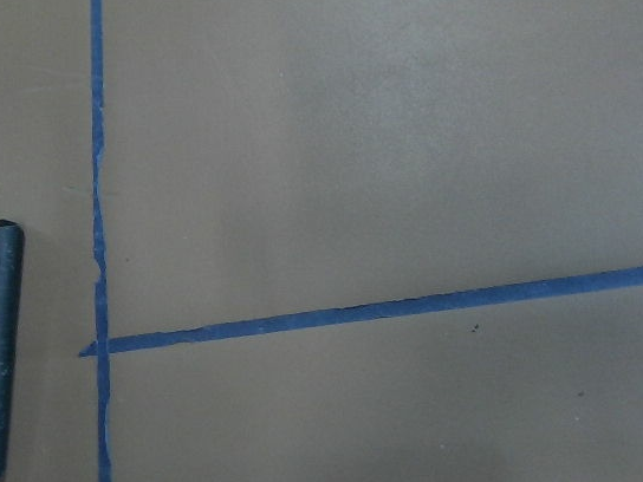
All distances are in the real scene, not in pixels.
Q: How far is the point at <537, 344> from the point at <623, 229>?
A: around 3.2 inches
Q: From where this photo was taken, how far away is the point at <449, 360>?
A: around 12.7 inches
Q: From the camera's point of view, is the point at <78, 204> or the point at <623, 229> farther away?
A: the point at <78, 204>
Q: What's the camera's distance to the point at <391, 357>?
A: around 13.0 inches
